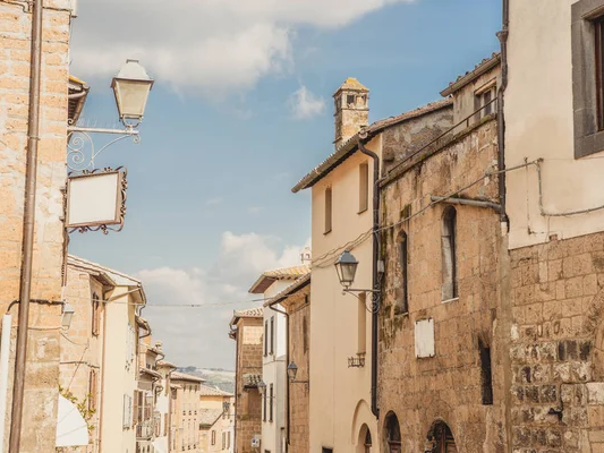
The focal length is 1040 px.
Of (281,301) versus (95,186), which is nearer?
(95,186)

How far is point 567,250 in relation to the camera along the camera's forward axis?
12232mm

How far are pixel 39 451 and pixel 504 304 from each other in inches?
253

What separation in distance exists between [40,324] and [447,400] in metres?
7.80

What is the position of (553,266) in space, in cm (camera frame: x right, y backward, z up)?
(302, -1250, -48)

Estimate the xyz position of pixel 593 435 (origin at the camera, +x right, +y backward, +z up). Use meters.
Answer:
(3.24, -11.60, -2.33)

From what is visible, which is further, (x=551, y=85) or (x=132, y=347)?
(x=132, y=347)

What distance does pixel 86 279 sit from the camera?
2969cm

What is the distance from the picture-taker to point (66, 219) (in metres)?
10.7

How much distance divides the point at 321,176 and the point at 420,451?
380 inches

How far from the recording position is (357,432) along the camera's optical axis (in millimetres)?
21643

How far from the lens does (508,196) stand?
13.6 m

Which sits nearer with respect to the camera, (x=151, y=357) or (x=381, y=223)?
(x=381, y=223)

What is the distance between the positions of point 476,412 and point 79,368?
15969 mm

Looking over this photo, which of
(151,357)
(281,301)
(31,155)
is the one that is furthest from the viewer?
(151,357)

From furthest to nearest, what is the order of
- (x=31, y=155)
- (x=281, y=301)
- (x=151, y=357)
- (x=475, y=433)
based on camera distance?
(x=151, y=357)
(x=281, y=301)
(x=475, y=433)
(x=31, y=155)

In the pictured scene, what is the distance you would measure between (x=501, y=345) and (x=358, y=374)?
819 cm

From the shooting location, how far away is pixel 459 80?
1890cm

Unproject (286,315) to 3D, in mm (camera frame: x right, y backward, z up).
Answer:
(-492, -32312, -2761)

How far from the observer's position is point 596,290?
38.3 ft

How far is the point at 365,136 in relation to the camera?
68.8 feet

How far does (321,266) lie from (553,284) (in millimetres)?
13360

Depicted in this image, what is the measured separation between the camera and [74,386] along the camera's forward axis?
28.3 meters
